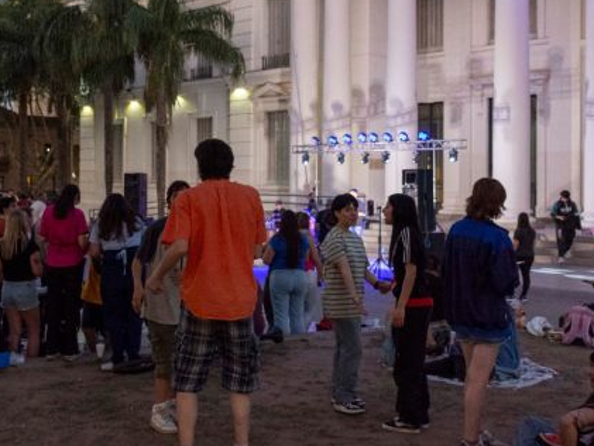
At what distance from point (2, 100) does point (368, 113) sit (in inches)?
570

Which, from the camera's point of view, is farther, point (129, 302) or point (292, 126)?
point (292, 126)

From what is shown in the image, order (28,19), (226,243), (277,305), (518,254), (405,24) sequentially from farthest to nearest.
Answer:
(28,19) → (405,24) → (518,254) → (277,305) → (226,243)

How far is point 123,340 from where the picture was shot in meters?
7.89

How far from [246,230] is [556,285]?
12.0 meters

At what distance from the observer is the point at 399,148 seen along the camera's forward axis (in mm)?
23658

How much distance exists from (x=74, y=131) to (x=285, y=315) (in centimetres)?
3855

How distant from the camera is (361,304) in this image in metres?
6.45

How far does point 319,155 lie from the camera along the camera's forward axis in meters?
26.4

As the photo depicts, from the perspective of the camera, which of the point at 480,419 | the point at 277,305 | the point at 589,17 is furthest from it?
the point at 589,17

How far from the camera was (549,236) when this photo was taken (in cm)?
2072

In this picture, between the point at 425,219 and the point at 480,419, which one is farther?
the point at 425,219

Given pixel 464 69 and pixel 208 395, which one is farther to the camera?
pixel 464 69

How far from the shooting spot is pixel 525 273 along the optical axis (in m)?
13.2

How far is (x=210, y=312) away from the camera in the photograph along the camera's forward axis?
191 inches

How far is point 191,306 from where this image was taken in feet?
16.1

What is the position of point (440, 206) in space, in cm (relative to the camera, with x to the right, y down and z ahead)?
(433, -51, 2578)

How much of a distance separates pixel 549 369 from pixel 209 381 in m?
3.33

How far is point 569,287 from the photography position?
15.7 metres

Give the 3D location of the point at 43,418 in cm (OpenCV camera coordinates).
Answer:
(-191, 147, 631)

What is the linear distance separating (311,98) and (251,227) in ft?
73.2

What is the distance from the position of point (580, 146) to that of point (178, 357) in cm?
1994

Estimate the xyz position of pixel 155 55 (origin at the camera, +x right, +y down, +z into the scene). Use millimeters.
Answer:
(-4460, -5286, 26058)
